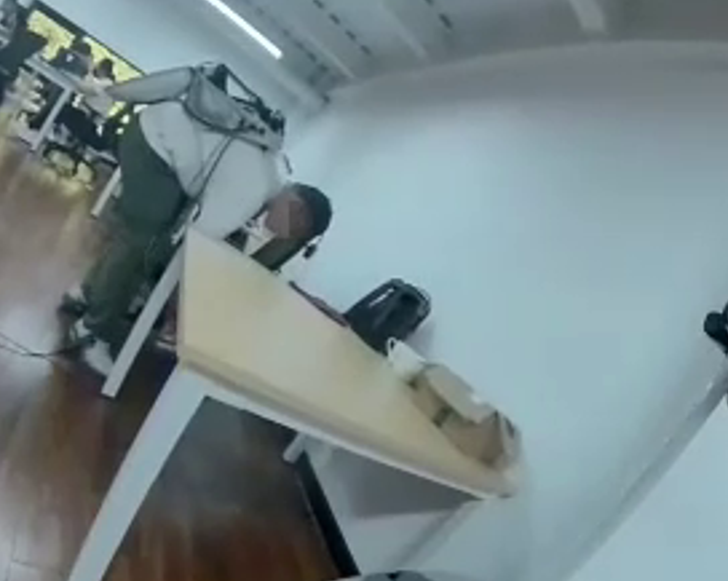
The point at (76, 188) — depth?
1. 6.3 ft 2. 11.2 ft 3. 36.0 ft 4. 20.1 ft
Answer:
2.
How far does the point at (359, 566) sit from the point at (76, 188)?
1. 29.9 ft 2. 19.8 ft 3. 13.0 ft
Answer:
3.
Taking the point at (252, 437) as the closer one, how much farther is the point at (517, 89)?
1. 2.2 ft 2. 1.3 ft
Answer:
2.
